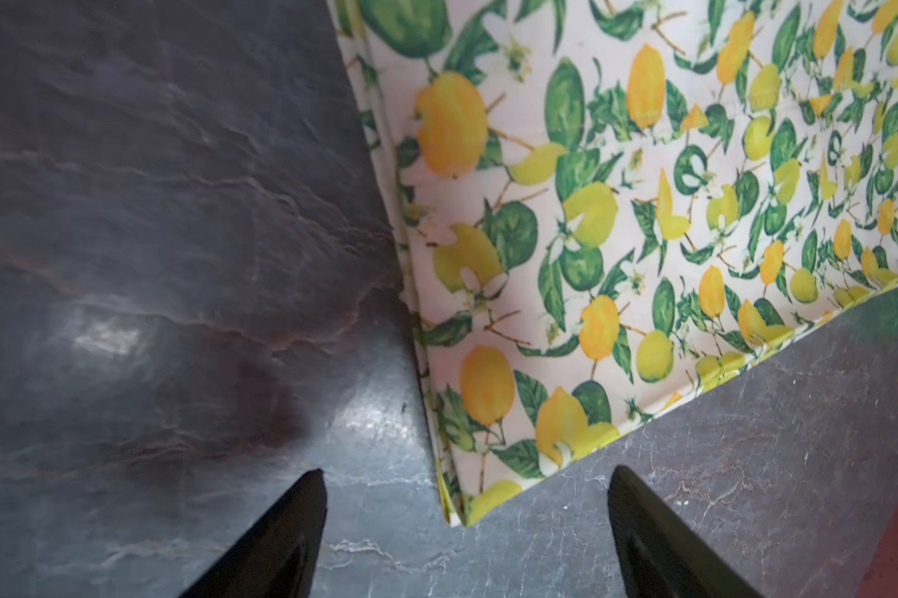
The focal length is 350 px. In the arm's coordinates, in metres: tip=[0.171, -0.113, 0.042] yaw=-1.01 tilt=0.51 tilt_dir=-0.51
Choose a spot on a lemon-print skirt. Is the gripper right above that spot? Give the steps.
Lemon-print skirt: pixel (642, 148)
Going straight down, the gripper lands at: (439, 450)
Gap right in the image ≈ 0.083 m
Gap up in the image ≈ 0.089 m
Image right, in the arm's axes = (cos(yaw), sin(yaw)) = (cos(-1.01), sin(-1.01)) = (0.532, -0.847)
Image up, in the arm's axes = (-sin(yaw), cos(yaw)) = (0.847, 0.532)
Move = gap right · image right + gap up · image up = 0.083 · (0.532, -0.847) + 0.089 · (0.847, 0.532) = (0.120, -0.023) m
Goal = tip + move = (0.171, -0.113) + (0.120, -0.023) = (0.291, -0.136) m
Length of the move = √(0.120² + (-0.023)²) = 0.122 m
Lined up (within 0.02 m)? 0.122 ≥ 0.02, so no
